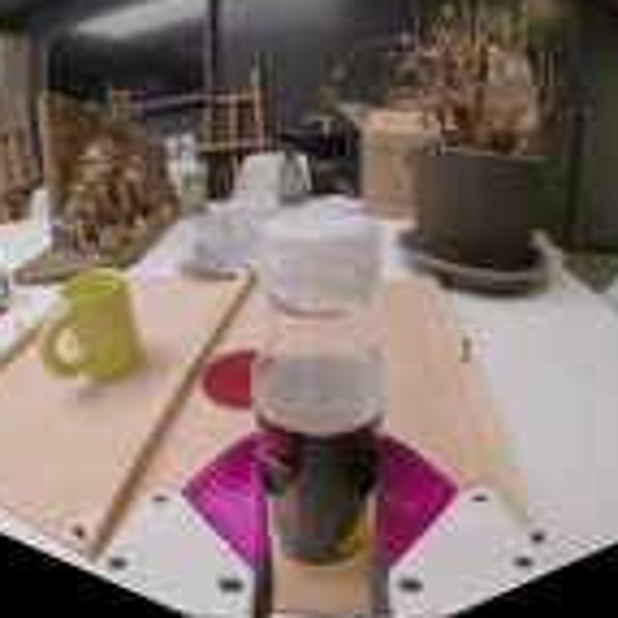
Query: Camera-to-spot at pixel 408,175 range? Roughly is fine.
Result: About 82 cm
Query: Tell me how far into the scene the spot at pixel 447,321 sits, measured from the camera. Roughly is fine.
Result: About 41 cm
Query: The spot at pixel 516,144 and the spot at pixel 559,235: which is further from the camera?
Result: The spot at pixel 559,235
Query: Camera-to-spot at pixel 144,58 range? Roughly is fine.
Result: About 198 cm
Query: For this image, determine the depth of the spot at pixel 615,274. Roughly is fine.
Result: About 228 cm
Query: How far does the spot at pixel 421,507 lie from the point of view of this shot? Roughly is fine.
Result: About 9 cm
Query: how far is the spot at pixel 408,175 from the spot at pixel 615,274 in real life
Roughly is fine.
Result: About 267 cm
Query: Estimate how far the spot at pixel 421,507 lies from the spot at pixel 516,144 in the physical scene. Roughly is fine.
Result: About 56 cm
